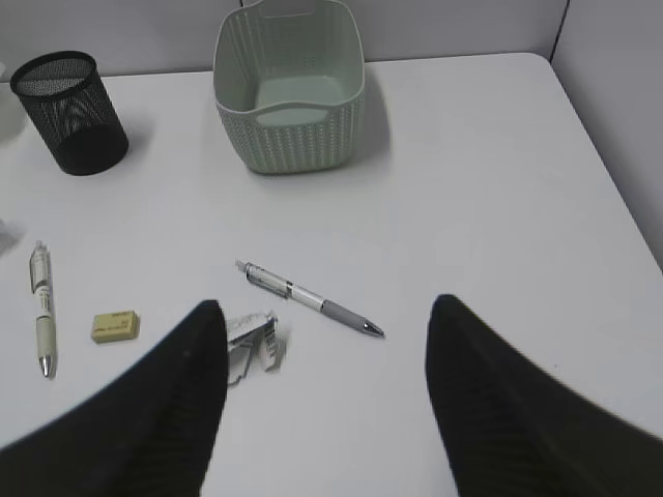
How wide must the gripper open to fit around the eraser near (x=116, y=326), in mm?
Around 22 millimeters, I'd say.
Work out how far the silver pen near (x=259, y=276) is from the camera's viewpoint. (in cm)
It's about 44.0 centimeters away.
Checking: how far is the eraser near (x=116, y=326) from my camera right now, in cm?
Roughly 41.3 centimeters.
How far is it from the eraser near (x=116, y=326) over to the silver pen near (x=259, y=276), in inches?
My estimate is 4.7 inches.
